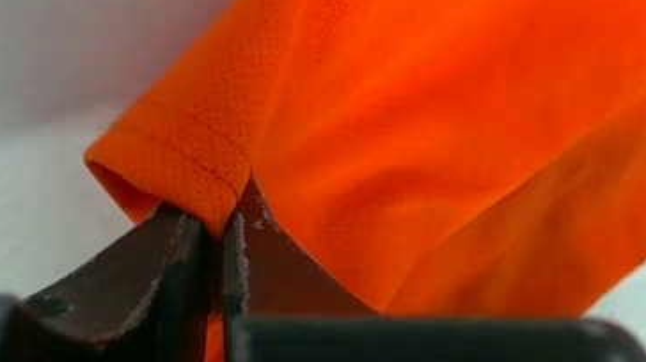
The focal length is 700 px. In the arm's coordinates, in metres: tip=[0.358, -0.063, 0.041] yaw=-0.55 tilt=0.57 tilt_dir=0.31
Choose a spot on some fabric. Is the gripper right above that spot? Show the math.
Fabric: pixel (527, 54)
Where the gripper would land: (177, 118)
Error right in the image: about 0.109 m
Error up in the image: about 0.002 m
Image right, in the arm's axes = (cos(yaw), sin(yaw)) = (cos(-0.55), sin(-0.55)) = (0.853, -0.523)
Image up, in the arm's axes = (-sin(yaw), cos(yaw)) = (0.523, 0.853)
Move = error right * image right + error up * image up = 0.109 * (0.853, -0.523) + 0.002 * (0.523, 0.853) = (0.094, -0.055) m
New position = tip + move = (0.358, -0.063) + (0.094, -0.055) = (0.452, -0.118) m
Distance to move = sqrt(0.094^2 + (-0.055)^2) = 0.109 m
Lined up (within 0.02 m)? 0.109 >= 0.02, so no
